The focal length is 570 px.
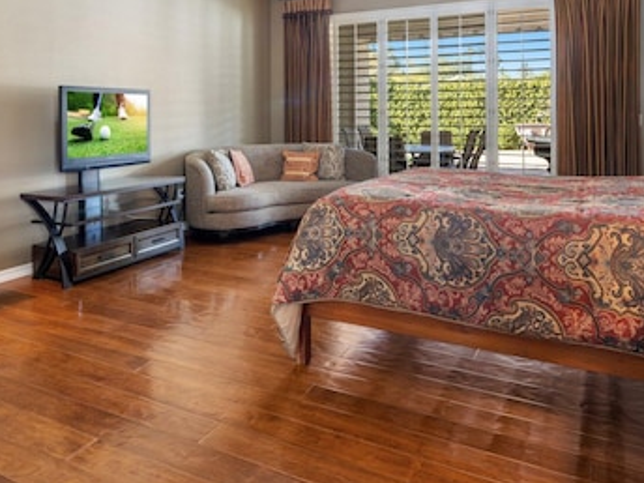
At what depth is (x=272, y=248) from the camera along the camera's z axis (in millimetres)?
5195

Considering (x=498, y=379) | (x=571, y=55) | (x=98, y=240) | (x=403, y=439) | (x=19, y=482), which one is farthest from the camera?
(x=571, y=55)

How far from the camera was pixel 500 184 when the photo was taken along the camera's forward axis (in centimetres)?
343

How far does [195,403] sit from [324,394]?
0.54m

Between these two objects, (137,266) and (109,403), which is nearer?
(109,403)

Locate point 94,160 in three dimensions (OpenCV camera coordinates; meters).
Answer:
(-1.82, -0.65, 4.32)

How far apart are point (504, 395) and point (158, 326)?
179 cm

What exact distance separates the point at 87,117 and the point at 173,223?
1.20 meters

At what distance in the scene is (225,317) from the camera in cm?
335

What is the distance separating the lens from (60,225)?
3.90 metres

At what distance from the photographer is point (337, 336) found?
3140 mm

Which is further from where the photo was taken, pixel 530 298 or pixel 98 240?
pixel 98 240

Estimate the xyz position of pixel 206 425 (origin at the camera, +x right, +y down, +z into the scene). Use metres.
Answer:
(-0.44, 0.69, 2.18)

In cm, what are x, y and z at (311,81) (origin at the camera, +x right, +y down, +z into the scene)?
(-14, -195, 674)

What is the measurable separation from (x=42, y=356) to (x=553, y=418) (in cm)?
228

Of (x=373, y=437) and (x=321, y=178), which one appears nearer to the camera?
(x=373, y=437)

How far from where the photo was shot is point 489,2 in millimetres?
5890

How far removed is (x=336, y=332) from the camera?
10.5 ft

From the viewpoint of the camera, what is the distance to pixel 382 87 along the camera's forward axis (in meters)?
6.56

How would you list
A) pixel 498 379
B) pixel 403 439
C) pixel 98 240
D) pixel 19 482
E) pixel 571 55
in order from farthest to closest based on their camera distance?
pixel 571 55 → pixel 98 240 → pixel 498 379 → pixel 403 439 → pixel 19 482

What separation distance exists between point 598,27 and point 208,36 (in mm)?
3806

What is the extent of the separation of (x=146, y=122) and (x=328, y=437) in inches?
141

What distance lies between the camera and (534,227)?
2.34m
